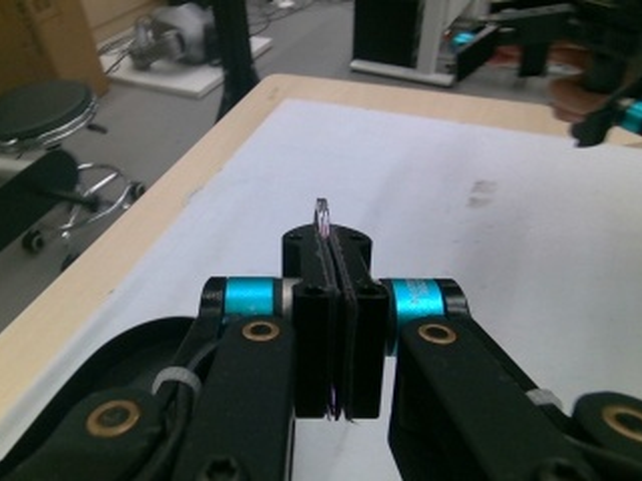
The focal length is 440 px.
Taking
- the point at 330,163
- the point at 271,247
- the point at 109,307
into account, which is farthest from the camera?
the point at 330,163

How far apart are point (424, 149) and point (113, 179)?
1204 mm

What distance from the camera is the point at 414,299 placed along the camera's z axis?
0.286ft

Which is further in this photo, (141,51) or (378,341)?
(141,51)

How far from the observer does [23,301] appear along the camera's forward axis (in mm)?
1202

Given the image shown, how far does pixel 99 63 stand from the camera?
2015mm

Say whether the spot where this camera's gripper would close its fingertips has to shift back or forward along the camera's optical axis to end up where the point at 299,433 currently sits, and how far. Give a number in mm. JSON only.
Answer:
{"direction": "forward", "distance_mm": 185}

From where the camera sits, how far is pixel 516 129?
59.8 cm

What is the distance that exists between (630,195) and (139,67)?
234.8 centimetres

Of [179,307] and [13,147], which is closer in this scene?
[179,307]

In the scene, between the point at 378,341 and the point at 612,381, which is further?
the point at 612,381

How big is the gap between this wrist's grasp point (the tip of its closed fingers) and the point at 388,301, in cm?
3.4

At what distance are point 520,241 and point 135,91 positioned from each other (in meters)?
2.207

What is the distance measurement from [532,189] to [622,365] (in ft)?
0.682

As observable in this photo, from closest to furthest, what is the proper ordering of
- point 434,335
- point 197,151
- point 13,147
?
point 434,335
point 197,151
point 13,147

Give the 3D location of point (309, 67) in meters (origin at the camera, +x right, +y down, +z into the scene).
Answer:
(-0.062, -0.910, 2.283)

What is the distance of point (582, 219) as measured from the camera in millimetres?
451

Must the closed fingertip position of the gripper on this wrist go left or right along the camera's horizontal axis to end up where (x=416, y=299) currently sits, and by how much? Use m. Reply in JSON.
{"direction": "right", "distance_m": 0.019}

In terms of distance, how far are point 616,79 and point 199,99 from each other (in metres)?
2.017

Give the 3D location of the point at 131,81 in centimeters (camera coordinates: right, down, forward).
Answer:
(-97.9, -82.5, 216.0)

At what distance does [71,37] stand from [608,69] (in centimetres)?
213.1

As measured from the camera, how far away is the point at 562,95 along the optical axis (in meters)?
0.335

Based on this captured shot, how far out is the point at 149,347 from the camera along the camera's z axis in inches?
13.35

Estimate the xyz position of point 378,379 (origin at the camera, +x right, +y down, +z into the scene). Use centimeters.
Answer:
(1.1, 2.7, 8.6)

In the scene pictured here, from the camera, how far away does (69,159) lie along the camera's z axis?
8.32 inches

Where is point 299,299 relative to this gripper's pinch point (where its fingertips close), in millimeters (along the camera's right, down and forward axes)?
(-3, 4, -32)

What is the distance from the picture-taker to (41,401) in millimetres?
316
